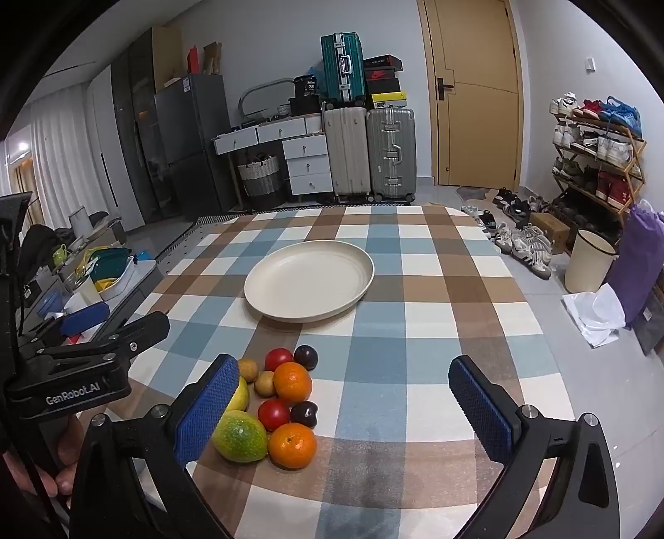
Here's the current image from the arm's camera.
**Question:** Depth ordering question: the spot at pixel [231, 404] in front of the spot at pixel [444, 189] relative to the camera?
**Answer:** yep

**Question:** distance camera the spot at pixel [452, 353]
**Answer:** 0.27 metres

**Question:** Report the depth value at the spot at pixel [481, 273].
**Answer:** 0.38 metres

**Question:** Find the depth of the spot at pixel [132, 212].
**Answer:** 2.25 metres

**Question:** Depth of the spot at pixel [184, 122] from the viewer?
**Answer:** 1.52 metres

